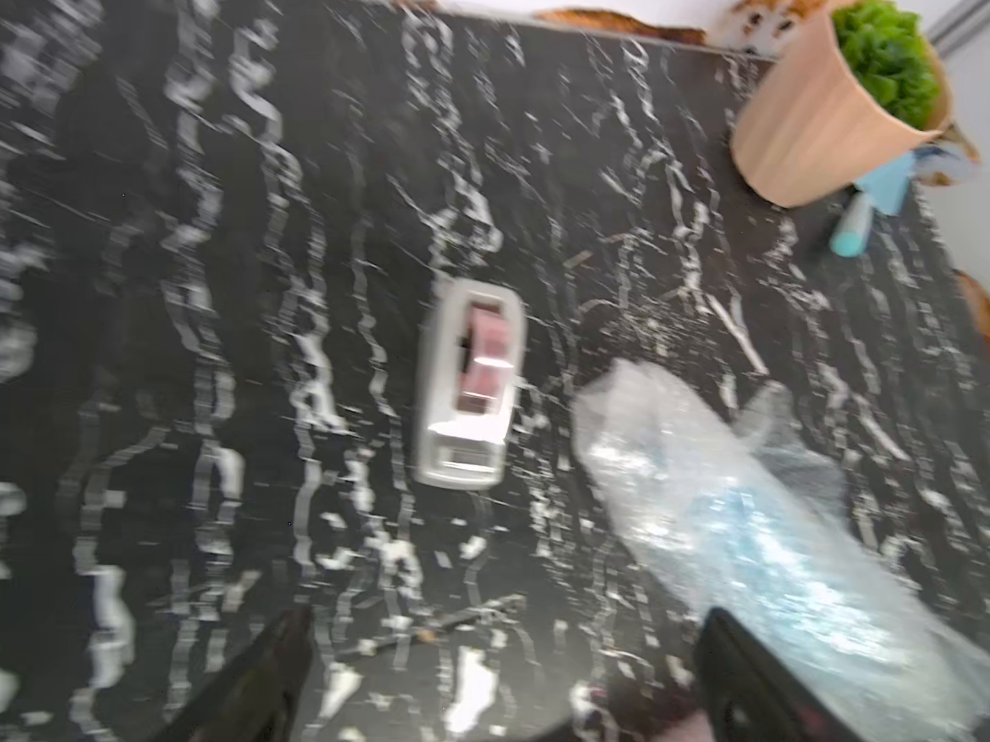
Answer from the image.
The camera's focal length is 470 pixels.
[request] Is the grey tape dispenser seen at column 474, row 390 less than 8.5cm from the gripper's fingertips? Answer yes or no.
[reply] no
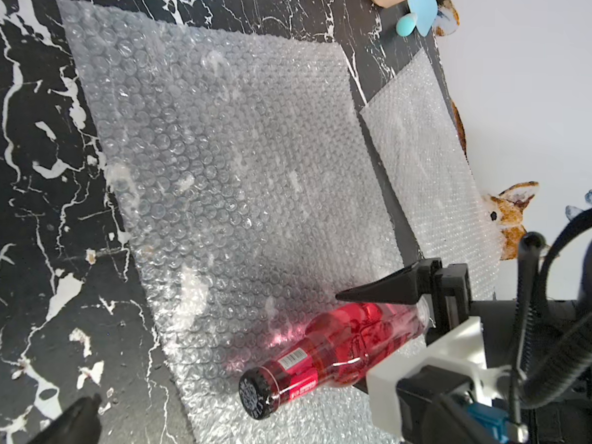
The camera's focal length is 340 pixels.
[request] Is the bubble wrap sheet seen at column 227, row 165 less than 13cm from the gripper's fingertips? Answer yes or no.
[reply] no
